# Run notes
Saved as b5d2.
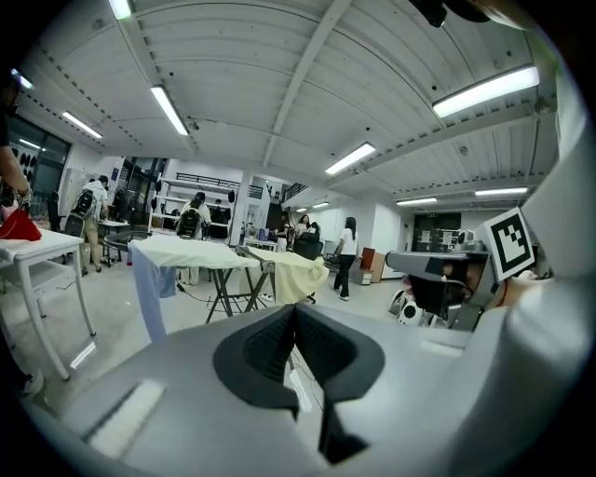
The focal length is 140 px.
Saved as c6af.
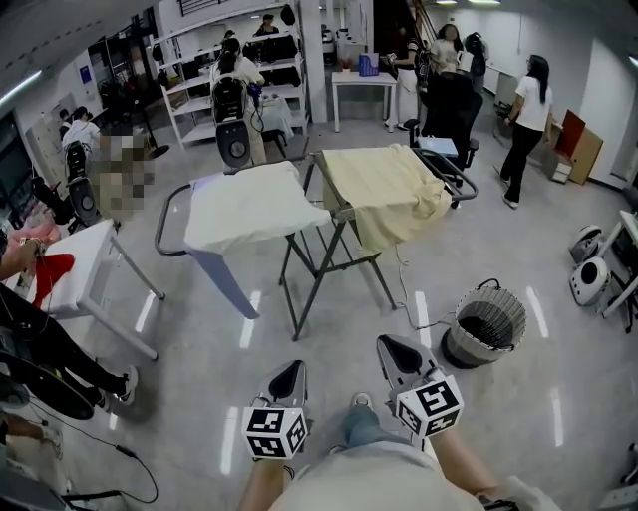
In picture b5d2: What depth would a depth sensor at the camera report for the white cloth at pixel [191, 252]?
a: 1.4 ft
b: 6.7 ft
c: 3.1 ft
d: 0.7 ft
a
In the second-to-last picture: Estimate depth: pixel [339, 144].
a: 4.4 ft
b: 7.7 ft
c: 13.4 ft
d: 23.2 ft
b
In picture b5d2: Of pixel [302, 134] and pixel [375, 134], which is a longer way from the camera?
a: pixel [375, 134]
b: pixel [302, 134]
b
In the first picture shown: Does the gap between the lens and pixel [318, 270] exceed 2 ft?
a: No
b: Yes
b
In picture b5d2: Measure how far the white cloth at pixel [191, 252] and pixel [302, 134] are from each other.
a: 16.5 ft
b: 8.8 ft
b
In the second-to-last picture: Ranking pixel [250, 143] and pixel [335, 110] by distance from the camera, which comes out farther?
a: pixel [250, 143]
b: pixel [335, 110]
a
